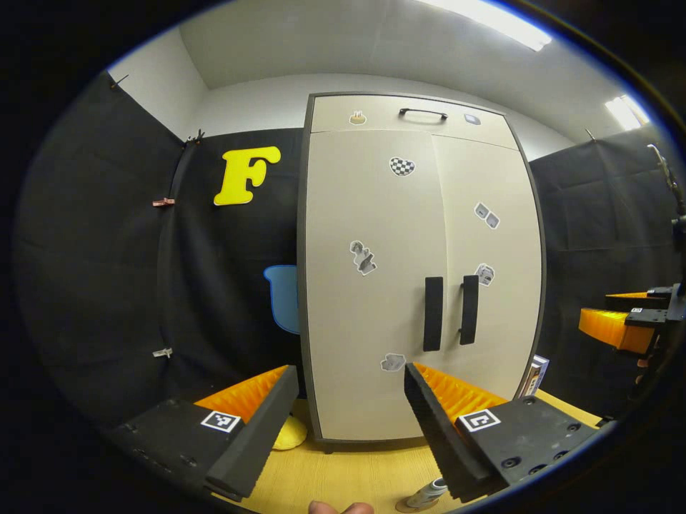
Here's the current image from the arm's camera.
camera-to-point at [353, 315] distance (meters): 0.401
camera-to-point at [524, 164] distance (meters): 0.389
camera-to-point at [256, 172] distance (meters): 0.937
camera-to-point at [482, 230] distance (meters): 0.390
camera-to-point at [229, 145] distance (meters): 0.942
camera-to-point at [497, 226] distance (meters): 0.388
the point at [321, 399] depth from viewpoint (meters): 0.397
